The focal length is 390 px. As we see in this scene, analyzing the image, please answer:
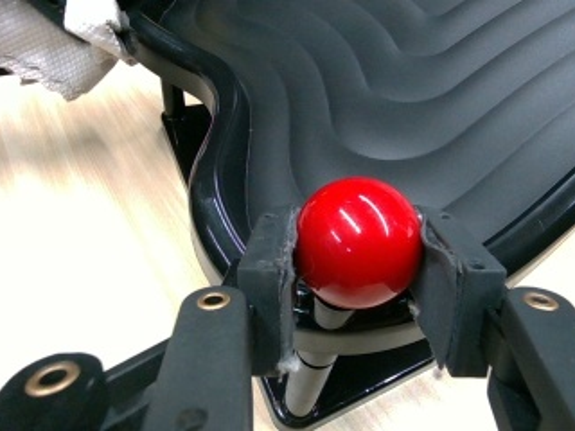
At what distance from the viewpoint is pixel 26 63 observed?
0.250m

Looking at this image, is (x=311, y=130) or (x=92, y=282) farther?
(x=92, y=282)

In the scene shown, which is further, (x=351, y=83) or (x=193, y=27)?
(x=193, y=27)

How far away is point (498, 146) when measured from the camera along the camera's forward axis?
0.464 feet

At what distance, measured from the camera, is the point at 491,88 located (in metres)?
0.152

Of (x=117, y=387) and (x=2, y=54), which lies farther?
(x=2, y=54)

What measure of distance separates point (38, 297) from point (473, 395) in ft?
0.819

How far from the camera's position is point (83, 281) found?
0.779 feet

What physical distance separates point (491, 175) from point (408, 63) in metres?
0.066

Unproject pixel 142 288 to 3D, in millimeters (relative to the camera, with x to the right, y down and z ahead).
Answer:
(-85, 43, 238)

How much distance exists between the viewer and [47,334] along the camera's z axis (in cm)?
21.4

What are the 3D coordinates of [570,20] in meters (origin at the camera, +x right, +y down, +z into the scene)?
(0.117, -0.081, 0.151)

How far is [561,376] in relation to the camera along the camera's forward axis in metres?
0.050

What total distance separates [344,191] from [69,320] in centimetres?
19.4

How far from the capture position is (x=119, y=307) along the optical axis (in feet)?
0.749

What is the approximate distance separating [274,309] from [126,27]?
8.81 inches

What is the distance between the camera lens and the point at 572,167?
0.125 m

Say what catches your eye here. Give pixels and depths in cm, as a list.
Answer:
- red ball (358, 241): 8.5 cm
